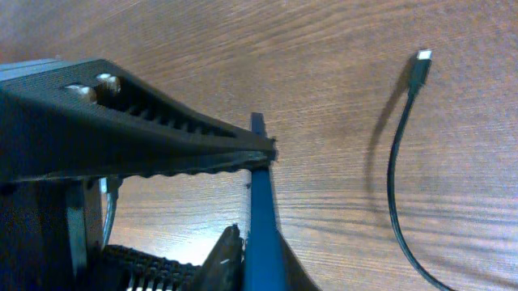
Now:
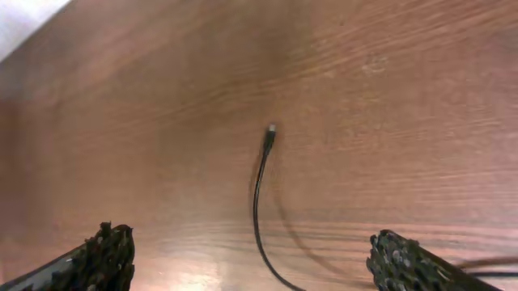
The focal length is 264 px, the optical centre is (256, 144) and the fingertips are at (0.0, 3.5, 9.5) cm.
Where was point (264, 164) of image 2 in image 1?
[409, 109]
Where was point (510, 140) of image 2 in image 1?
out of view
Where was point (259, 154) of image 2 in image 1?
[395, 95]
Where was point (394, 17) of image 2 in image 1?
out of view
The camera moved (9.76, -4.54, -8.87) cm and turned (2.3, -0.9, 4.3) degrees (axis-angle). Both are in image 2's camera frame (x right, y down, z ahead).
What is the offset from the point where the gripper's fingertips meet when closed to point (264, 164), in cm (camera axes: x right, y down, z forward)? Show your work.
Match in image 1: (409, 109)
Lens distortion: small
With the camera's turn undone = (409, 109) rotated by (-2.3, 0.9, -4.3) degrees = (411, 108)
Shift in x = 411 - 264 = 147 px
Pixels from centre = 411 - 256 = 155 px
Depth = (focal length * move right - pixels from centre * move ahead) / shift = (264 * 9.76 - 155 * (-8.87)) / 147 = (2576.64 - (-1374.85)) / 147 = 3951.49 / 147 = 26.9 cm
Right of the camera = (x - centre x) * depth / focal length = (264 - 256) * 26.9 / 264 = 0.8 cm
Down from the camera = (y - centre y) * depth / focal length = (164 - 144) * 26.9 / 264 = 2.0 cm
From the fingertips = (right, down, depth) - fingertips = (0.8, 2.0, 26.9) - (0.0, 3.5, 9.5) = (0.8, -1.5, 17.4) cm
Between the fingers? no
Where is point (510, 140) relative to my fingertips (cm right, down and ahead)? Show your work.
Match in image 1: out of view, so can't triangulate
Depth ≈ 18.1 cm
Right of the camera ≈ 17.6 cm
Down from the camera ≈ -0.3 cm
From the fingertips = (right, down, depth) - fingertips = (17.6, -0.3, 18.1) - (0.0, 3.5, 9.5) = (17.6, -3.8, 8.6) cm
Between the fingers? no
